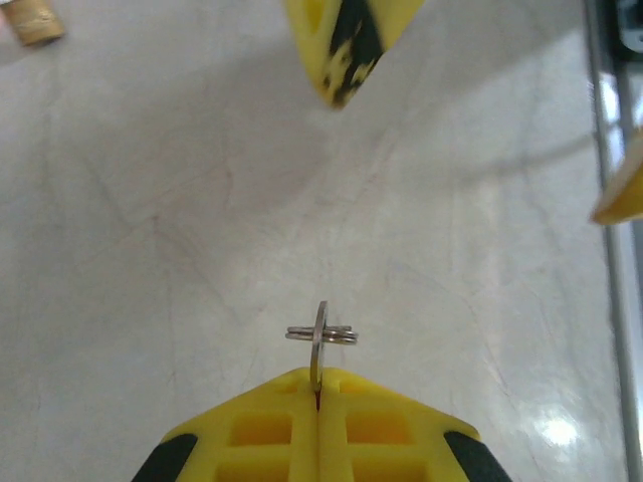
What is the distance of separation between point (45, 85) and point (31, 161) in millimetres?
57

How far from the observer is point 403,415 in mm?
69

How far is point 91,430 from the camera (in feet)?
0.73

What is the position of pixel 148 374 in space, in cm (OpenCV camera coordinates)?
(-9.8, 7.7, 23.0)

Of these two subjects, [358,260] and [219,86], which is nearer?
[358,260]

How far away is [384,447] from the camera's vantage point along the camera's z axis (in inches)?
2.33

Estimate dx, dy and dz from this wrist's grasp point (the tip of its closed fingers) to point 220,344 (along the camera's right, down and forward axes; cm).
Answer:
(-5.7, 2.5, 14.0)

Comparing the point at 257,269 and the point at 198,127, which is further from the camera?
the point at 198,127

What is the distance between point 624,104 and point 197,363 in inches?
12.56

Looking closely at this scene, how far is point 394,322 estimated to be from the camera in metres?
0.23

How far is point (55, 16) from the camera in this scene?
27.3 cm

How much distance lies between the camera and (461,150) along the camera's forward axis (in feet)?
0.83

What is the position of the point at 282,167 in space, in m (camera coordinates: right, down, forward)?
(-0.021, -0.049, 0.256)

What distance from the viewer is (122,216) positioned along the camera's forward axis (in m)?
0.25

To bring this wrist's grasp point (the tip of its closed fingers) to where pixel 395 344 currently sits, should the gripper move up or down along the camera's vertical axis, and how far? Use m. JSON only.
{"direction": "down", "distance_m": 0.025}

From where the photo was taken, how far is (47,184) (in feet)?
0.85

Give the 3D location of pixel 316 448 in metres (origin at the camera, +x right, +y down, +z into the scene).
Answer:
(0.000, 0.032, 0.060)

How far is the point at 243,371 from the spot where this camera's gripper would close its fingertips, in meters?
0.15

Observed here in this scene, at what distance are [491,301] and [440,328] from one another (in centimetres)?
3.5

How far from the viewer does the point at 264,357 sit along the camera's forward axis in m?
0.23

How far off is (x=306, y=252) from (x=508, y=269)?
0.402ft

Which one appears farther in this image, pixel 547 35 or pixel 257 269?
pixel 547 35

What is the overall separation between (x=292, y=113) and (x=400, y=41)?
0.303 ft

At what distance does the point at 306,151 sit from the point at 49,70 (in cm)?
19.4

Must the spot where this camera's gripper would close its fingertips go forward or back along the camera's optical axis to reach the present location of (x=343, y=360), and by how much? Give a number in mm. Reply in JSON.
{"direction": "forward", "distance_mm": 136}
